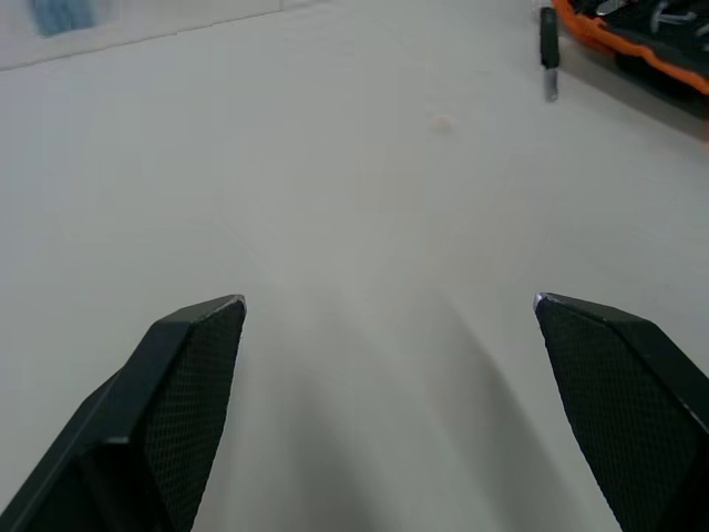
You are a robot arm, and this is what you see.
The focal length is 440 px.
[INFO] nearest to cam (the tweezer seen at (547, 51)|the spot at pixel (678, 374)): spot at pixel (678, 374)
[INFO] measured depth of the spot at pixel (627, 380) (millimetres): 68
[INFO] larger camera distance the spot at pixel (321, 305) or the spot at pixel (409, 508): spot at pixel (321, 305)
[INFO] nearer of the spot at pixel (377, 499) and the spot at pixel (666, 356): spot at pixel (666, 356)
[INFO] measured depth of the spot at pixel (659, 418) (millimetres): 62
